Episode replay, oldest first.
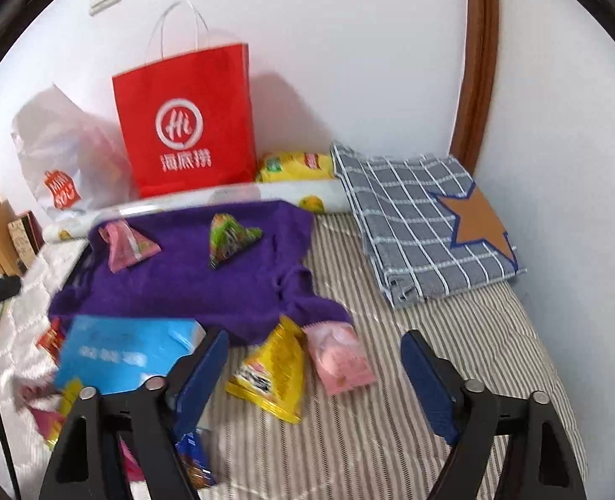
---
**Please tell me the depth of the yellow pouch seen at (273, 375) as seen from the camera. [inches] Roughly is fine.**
7 in

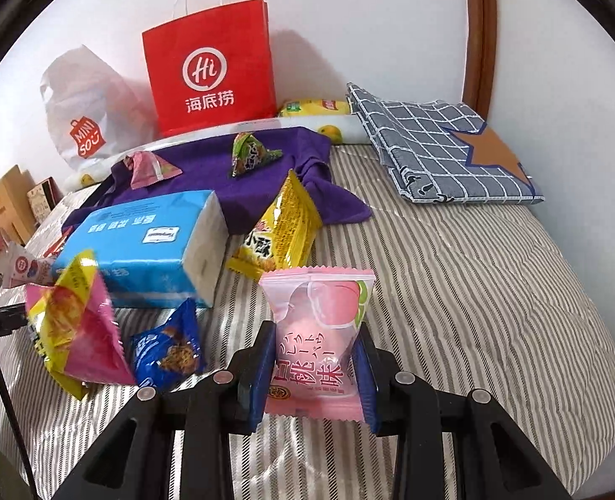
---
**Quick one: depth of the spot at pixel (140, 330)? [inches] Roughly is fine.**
6 in

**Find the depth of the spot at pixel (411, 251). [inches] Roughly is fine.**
8 in

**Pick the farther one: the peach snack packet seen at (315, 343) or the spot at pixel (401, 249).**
the spot at pixel (401, 249)

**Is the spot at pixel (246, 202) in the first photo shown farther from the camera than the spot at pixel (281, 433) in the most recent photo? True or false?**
true

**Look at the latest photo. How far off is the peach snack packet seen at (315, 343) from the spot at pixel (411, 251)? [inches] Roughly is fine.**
6 in

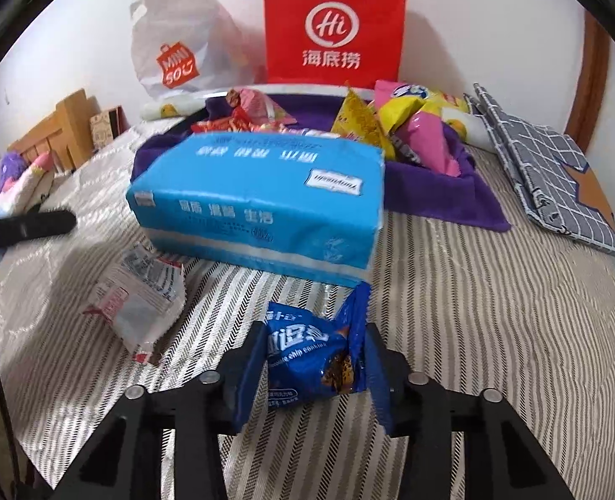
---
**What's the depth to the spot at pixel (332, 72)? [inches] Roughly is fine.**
14 in

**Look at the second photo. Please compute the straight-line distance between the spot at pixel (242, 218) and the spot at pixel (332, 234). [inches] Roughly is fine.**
3 in

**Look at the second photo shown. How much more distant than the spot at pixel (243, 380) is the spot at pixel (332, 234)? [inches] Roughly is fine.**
7 in

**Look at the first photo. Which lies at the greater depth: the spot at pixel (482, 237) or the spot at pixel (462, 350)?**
the spot at pixel (482, 237)

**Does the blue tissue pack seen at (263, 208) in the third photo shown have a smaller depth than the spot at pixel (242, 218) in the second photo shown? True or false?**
true

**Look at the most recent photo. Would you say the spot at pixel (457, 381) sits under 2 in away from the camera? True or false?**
false

